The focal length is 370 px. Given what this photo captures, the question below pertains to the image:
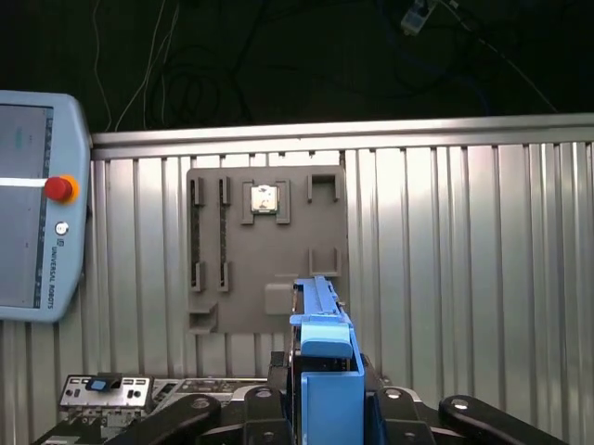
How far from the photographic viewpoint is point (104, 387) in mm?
352

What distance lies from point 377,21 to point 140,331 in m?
1.303

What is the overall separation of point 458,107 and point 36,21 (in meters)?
1.608

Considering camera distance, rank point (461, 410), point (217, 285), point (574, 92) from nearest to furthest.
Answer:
point (461, 410)
point (217, 285)
point (574, 92)

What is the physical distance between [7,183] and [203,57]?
40.73 inches

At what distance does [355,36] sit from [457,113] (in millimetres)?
461

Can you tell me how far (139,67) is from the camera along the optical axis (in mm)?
1347

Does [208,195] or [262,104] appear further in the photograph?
[262,104]

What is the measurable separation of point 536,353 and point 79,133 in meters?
0.653

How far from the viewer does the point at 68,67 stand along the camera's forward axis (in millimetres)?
1365

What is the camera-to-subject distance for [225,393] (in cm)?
43.4

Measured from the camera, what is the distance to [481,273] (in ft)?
1.558

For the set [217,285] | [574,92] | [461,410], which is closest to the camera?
[461,410]

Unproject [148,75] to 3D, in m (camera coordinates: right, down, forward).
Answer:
(-0.550, -0.562, 1.345)

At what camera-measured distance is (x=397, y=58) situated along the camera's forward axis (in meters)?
1.314

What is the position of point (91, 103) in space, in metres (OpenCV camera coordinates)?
(-0.768, -0.465, 1.358)

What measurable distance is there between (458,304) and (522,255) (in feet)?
0.347

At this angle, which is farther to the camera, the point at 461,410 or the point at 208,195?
the point at 208,195

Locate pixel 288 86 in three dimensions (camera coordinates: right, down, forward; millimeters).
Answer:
(-32, -509, 1322)

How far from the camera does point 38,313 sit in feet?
1.524

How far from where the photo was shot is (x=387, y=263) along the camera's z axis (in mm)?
480

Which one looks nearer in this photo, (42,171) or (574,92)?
(42,171)

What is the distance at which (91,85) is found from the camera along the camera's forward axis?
1.359 meters
